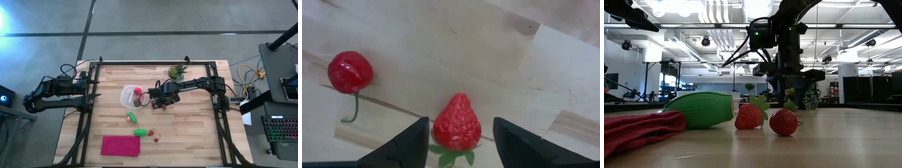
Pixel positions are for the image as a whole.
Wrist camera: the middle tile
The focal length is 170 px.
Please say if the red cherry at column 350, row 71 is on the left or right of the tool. left
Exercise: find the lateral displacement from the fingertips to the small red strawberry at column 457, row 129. 0.6 cm left
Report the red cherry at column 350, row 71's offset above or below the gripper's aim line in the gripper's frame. 3.4 cm up
